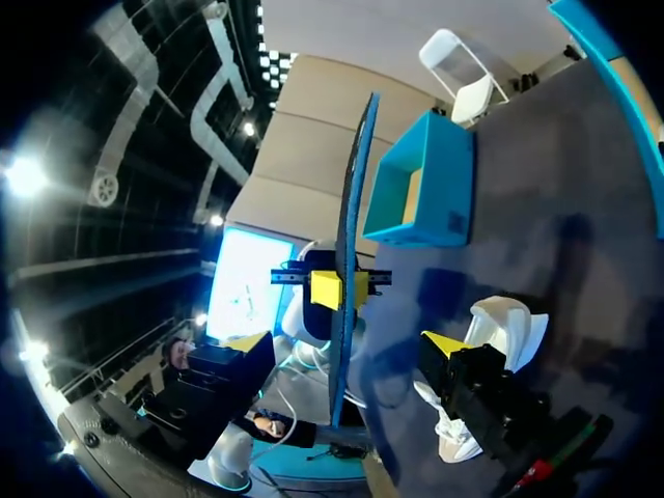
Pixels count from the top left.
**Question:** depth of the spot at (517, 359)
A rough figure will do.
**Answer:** It's about 0.2 m away.

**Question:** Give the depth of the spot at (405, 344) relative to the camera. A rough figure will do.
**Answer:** Its depth is about 0.6 m.

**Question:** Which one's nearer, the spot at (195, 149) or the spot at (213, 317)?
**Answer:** Pretty sure it's the spot at (213, 317).

